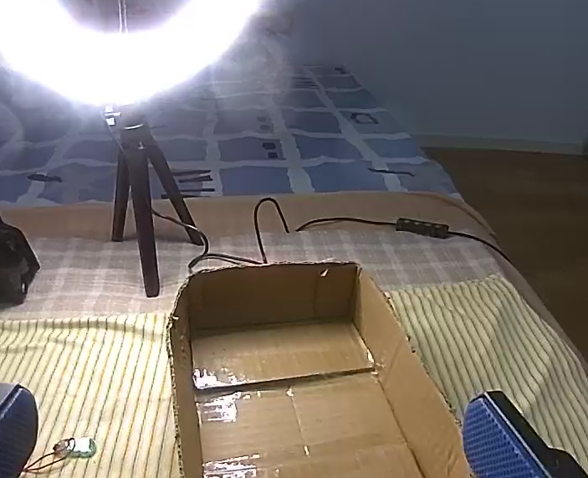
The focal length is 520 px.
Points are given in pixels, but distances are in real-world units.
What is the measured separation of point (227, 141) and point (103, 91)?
20.68 inches

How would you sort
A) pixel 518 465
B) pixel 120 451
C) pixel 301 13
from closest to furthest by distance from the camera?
pixel 518 465
pixel 120 451
pixel 301 13

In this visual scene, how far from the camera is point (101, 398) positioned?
396 mm

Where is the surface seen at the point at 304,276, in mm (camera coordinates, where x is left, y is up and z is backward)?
(-10, -35, -474)

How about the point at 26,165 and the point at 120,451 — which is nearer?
the point at 120,451

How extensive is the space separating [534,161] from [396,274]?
1636 millimetres

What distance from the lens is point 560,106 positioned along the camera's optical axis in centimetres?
190.3

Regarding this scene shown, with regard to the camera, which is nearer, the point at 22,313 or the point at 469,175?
the point at 22,313

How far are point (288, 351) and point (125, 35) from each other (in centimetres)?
33.5

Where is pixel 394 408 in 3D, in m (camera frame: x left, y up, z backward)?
(-0.082, -0.135, -0.394)

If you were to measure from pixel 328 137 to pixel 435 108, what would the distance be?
3.327 ft

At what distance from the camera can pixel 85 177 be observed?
2.624 ft

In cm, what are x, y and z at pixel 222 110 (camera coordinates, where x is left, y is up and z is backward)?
(16.4, 29.9, -116.0)

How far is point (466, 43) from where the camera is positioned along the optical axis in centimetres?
175.4

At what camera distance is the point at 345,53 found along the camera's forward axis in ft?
5.72

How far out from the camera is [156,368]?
16.92 inches

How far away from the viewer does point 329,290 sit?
18.98 inches

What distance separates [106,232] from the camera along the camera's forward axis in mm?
637

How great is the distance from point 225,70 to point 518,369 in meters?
1.03

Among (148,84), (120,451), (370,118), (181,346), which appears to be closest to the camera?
(120,451)

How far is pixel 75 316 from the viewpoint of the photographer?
48.5cm

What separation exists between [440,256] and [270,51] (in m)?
0.81

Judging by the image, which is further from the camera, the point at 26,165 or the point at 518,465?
the point at 26,165
